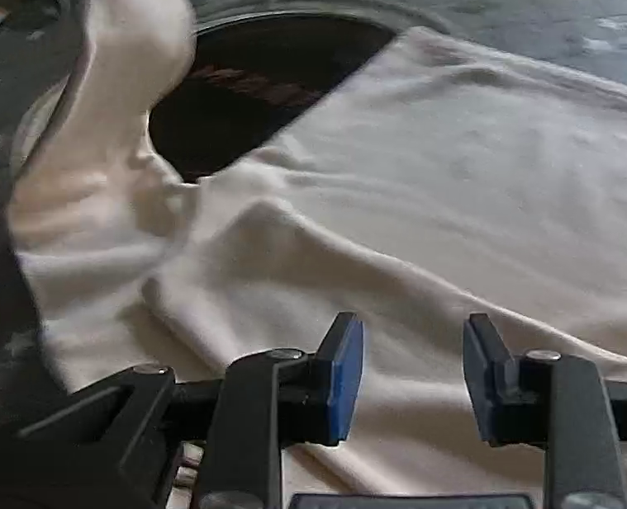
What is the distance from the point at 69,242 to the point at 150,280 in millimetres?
70

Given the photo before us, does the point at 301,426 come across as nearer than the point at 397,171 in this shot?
Yes

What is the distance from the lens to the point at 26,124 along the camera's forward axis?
41.3 centimetres

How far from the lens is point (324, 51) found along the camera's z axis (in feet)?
1.400

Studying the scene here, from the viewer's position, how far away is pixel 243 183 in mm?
304

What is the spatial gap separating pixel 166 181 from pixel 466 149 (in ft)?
0.520

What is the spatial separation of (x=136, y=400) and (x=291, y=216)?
0.191 metres

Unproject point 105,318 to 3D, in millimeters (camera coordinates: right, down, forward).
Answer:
(-92, 29, 259)

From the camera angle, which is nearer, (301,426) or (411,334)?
(301,426)

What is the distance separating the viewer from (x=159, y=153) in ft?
1.191

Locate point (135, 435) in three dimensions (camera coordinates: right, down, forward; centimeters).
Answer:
(-2.3, 2.3, 7.5)

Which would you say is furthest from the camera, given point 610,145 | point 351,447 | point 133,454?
point 610,145

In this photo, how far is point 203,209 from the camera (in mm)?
292

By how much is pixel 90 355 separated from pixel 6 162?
0.207m

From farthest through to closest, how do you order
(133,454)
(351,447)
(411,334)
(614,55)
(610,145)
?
(614,55) → (610,145) → (411,334) → (351,447) → (133,454)

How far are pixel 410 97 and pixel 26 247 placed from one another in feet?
0.777

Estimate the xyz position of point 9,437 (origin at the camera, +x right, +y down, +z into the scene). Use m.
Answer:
(-0.041, 0.025, 0.072)

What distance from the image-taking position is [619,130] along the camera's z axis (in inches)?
12.11

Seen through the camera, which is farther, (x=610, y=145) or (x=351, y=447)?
(x=610, y=145)

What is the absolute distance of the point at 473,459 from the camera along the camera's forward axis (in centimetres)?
19.1

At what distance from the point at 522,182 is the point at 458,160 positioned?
0.037 m

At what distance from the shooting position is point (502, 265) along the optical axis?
0.822 ft

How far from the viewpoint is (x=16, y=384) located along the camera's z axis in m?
0.250
